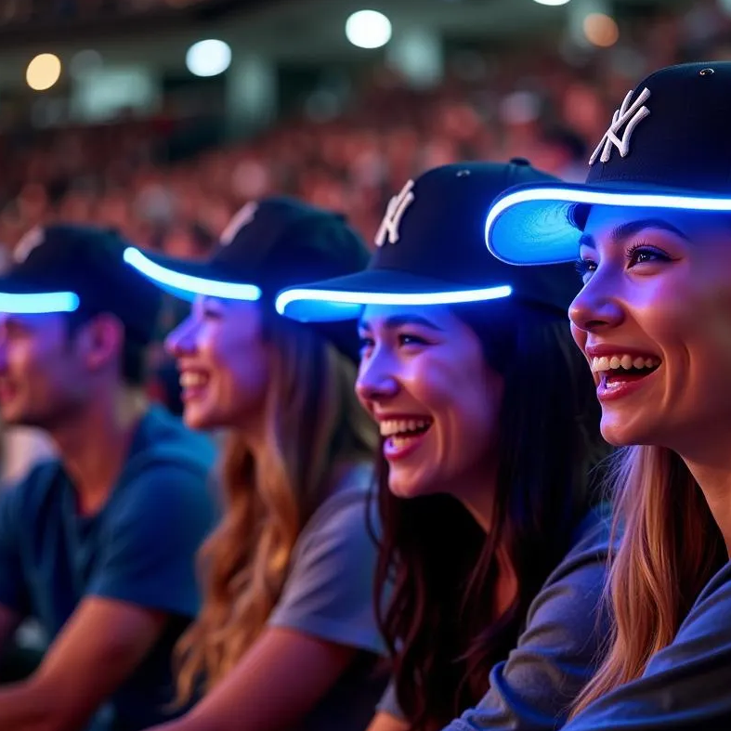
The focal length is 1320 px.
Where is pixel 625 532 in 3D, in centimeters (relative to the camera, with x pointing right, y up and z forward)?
(33, -21, 164)

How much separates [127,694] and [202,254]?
10.5 ft

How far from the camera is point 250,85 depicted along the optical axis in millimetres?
23166

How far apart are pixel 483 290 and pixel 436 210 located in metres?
0.19

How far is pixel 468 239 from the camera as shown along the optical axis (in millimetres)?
2101

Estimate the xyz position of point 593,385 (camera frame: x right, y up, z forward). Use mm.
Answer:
(350, -30, 2017)

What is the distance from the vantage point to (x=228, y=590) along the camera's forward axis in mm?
2799

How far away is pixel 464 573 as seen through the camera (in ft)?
7.17

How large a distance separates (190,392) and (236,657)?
0.57 meters

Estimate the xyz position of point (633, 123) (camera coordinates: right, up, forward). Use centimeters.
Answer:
(31, 28, 152)

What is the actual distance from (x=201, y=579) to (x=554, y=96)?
25.3 ft

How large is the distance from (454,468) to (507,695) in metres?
0.44

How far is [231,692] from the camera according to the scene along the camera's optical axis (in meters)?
2.35

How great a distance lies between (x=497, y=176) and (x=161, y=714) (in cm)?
155

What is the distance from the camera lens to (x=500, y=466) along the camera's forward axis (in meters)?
2.03

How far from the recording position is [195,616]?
2950 millimetres

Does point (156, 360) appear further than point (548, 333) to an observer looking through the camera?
Yes

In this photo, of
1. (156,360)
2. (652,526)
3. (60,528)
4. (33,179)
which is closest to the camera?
(652,526)

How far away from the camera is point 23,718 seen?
8.87 ft

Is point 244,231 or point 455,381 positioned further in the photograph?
point 244,231

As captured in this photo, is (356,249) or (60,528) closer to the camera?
(356,249)

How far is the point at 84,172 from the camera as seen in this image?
16.7m

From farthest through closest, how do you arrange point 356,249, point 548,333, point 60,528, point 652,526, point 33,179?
point 33,179, point 60,528, point 356,249, point 548,333, point 652,526
